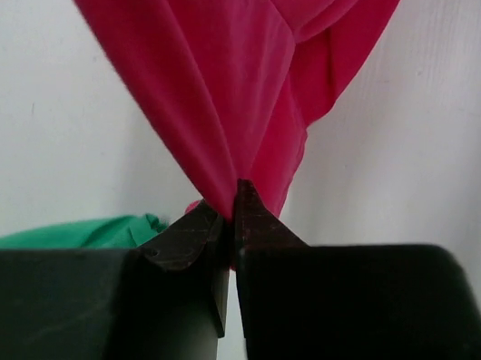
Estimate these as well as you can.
how far forward along the gripper's axis is the fabric at [236, 29] relative to the finger tips
(1) 4.8 cm
(2) 2.2 cm
Answer: (1) 4.8 cm
How far would my fingertips travel in a straight line to get to the green garment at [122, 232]?
(1) 9.7 cm
(2) 18.5 cm
Answer: (2) 18.5 cm
aligned with the fabric at [236, 29] within 1.9 cm?
(1) Yes
(2) No
Answer: (2) No
